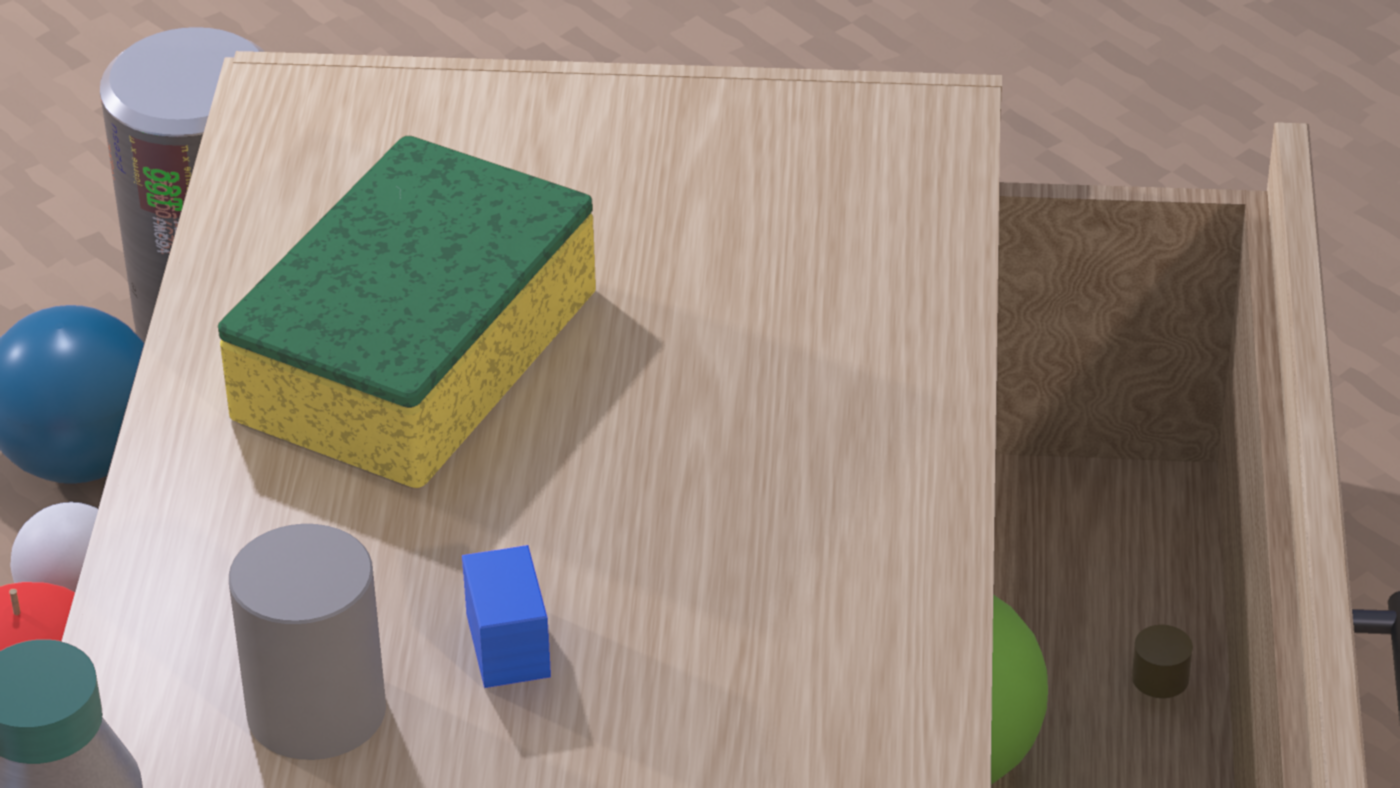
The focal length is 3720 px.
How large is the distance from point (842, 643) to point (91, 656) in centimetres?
22.1

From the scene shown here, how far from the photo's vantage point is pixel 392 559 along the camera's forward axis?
3.693 ft

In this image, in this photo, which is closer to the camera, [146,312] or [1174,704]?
[1174,704]

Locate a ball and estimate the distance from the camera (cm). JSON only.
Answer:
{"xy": [66, 391], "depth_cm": 136.0}

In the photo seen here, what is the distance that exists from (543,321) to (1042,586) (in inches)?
9.89

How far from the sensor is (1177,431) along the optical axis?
138.4 cm

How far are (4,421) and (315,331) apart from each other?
0.868 ft

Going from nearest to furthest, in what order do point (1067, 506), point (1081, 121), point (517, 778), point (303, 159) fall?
point (517, 778)
point (303, 159)
point (1067, 506)
point (1081, 121)

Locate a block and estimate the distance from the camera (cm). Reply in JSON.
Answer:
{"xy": [506, 616], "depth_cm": 107.0}

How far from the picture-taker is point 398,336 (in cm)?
114.2

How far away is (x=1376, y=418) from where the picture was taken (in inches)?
56.06

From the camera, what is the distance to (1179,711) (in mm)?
1296

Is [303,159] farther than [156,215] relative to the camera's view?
No

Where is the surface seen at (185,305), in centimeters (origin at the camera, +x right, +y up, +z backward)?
(-16.8, 2.9, -121.7)

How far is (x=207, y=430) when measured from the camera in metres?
1.171

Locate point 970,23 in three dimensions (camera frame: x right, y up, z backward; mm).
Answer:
(118, 161, -1621)

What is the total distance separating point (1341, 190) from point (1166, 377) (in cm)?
20.3

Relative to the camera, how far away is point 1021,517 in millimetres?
1371

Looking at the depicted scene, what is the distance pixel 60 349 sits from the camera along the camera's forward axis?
136.4 cm
